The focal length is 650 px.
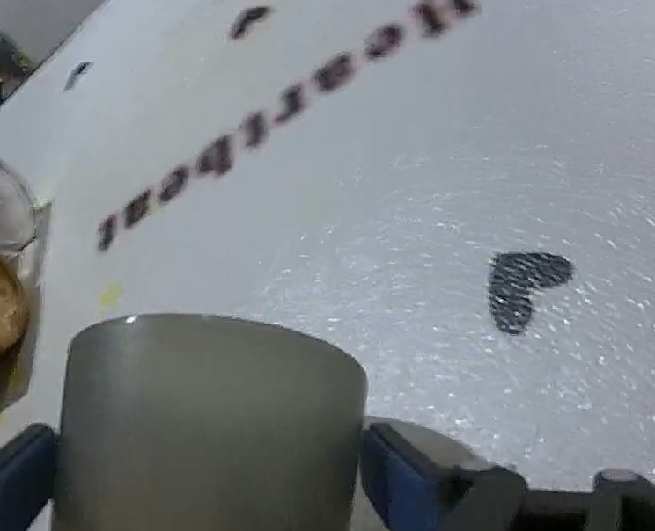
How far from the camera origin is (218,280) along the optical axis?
0.824 feet

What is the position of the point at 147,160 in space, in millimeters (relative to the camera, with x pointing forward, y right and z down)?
(343, -96, -57)

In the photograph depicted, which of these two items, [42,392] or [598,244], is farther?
[42,392]

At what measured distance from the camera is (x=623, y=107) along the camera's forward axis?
0.178 metres

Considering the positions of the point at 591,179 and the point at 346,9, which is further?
the point at 346,9

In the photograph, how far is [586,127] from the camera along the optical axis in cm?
18.3

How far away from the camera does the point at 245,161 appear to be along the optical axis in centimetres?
28.1

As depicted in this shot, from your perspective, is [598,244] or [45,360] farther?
[45,360]

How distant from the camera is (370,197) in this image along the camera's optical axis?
0.735 ft

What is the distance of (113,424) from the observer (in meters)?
0.108

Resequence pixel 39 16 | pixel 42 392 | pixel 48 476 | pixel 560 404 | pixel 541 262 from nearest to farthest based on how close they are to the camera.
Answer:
pixel 48 476
pixel 560 404
pixel 541 262
pixel 42 392
pixel 39 16

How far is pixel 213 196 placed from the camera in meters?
0.283

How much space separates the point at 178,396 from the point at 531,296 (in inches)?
3.97

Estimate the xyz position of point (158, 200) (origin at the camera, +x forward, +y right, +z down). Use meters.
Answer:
(0.313, -0.082, -0.032)

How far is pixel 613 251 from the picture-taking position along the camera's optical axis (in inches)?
6.28

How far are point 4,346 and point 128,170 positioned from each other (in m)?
0.119

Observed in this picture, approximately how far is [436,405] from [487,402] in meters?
0.015

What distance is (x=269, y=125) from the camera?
285 millimetres

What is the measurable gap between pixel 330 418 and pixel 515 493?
41mm

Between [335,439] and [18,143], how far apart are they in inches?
19.62

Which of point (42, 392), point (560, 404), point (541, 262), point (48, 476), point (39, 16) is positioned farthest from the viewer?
point (39, 16)

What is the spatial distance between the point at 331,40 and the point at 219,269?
11.9cm

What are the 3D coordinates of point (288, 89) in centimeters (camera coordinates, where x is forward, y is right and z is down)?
(29.1, -1.6, -8.0)
